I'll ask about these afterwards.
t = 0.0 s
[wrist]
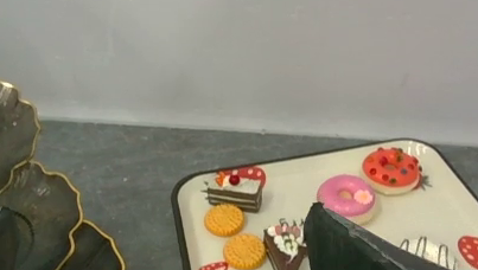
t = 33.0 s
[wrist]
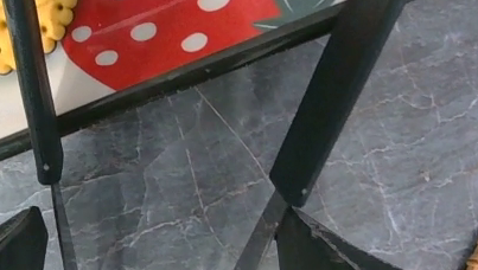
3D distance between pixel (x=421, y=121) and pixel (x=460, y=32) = 29 millimetres
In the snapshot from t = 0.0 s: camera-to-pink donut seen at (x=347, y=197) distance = 626 millimetres
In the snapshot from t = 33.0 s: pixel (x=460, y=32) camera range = 170 millimetres
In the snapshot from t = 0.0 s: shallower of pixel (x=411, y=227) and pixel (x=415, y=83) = pixel (x=411, y=227)
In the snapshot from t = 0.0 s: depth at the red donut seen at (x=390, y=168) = 668 millimetres
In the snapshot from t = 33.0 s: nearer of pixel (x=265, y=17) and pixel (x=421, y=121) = pixel (x=265, y=17)
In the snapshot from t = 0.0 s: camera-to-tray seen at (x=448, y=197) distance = 652 millimetres
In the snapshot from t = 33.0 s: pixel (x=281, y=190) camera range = 157 millimetres
